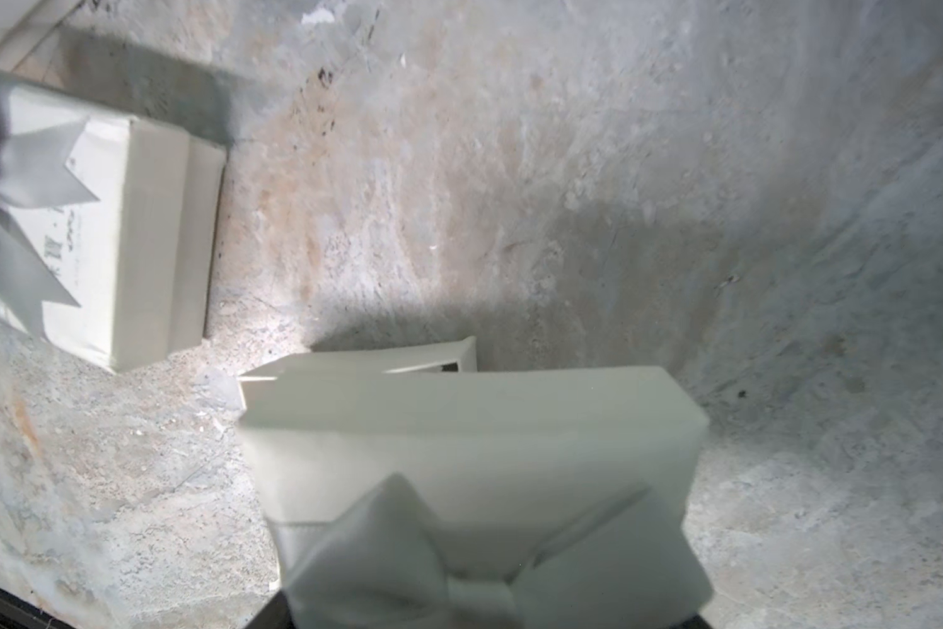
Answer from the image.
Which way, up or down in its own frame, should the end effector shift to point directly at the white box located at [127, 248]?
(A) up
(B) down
A

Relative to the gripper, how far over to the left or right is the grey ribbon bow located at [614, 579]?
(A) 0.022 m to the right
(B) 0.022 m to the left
A

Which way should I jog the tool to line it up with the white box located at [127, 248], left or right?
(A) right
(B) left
B

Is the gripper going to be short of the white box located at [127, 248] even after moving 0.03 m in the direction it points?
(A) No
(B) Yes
B

